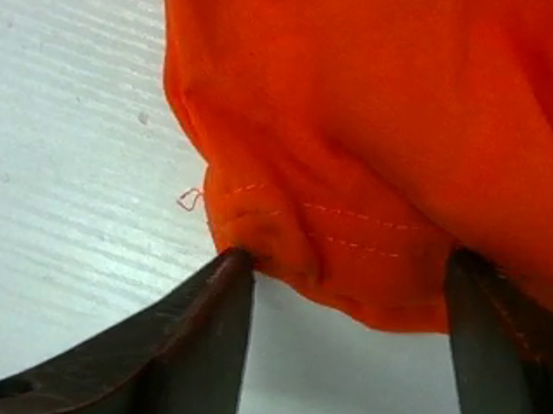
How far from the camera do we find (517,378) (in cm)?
7.9

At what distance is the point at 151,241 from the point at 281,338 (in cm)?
3.8

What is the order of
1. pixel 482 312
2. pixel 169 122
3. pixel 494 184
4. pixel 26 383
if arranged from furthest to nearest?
pixel 169 122, pixel 494 184, pixel 482 312, pixel 26 383

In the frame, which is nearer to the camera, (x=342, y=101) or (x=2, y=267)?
(x=342, y=101)

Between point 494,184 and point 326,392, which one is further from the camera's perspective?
point 326,392

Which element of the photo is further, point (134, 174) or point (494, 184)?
point (134, 174)

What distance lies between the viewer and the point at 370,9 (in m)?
0.130

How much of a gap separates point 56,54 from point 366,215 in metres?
0.079

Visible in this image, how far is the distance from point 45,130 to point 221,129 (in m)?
0.045

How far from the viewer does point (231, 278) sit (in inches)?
5.06

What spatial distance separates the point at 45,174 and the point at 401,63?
3.41 inches

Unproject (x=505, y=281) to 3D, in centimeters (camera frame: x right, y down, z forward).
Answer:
(4.0, 1.3, 11.7)

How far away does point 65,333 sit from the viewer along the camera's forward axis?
0.561ft

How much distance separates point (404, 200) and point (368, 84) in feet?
0.084

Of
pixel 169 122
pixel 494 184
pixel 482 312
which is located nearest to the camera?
pixel 482 312

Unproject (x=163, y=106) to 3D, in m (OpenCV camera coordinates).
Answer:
(-0.025, -0.023, 0.156)

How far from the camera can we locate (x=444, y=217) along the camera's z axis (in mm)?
135

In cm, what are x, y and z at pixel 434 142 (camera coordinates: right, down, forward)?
(3.1, -1.3, 13.2)

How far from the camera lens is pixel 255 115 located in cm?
14.2

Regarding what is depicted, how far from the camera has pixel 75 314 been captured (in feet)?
0.556

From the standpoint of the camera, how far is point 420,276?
0.144 meters

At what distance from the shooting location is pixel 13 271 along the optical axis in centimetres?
17.0
